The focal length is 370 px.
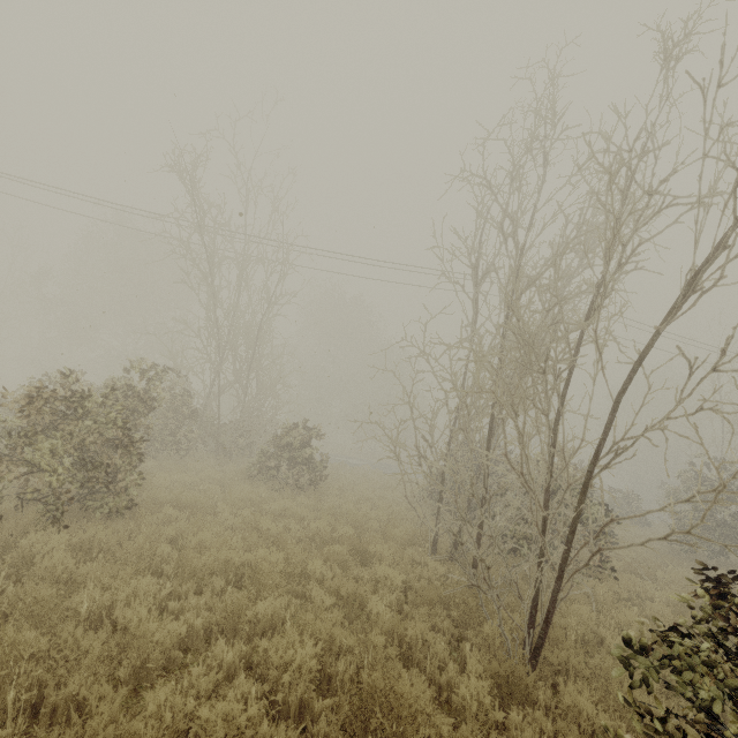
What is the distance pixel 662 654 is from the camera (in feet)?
11.1

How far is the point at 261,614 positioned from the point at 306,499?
22.1 ft

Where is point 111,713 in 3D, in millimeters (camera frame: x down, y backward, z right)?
(2999, -3215, -2245)

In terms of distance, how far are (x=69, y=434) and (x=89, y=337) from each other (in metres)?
32.3

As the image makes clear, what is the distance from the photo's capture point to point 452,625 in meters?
6.58

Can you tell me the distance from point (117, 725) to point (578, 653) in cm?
602

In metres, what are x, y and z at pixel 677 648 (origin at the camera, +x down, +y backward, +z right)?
(2.45, -3.23, 2.70)

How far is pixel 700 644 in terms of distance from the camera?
3.15 m

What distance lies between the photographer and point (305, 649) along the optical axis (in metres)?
4.26

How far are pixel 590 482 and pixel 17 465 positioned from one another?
30.1 ft

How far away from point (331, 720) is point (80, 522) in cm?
625

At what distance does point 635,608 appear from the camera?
26.1 feet

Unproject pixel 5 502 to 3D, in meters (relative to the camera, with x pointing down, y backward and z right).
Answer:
(2.50, -6.91, -6.82)

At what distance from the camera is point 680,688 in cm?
304

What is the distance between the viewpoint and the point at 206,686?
376cm

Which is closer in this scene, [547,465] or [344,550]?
[547,465]

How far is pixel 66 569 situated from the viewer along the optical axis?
209 inches

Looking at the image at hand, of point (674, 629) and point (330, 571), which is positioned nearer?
point (674, 629)

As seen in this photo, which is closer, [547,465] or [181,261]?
[547,465]

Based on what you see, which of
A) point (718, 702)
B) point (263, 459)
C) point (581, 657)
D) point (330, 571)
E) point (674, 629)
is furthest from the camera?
point (263, 459)

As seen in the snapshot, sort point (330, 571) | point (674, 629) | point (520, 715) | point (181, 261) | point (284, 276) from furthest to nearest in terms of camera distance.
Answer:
point (181, 261)
point (284, 276)
point (330, 571)
point (520, 715)
point (674, 629)
